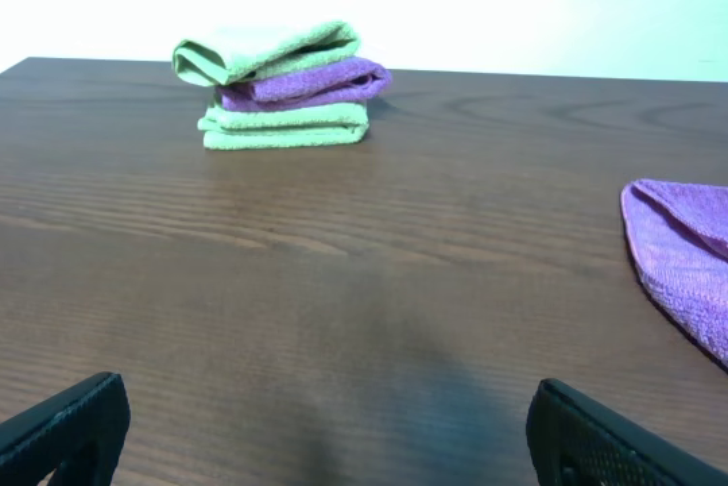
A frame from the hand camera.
Operator: fingertips to the purple cloth near [349, 80], forward component along the gripper's pointing direction only? In cm, please. Round it. Write numbers in words.
Robot: thirty-seven centimetres
Operator: Move the end effector until it points at the purple cloth near [349, 80] — how far in each direction, sideways and vertical? In cm, please. Round it. Write numbers in words.
Robot: two centimetres to the right, then three centimetres up
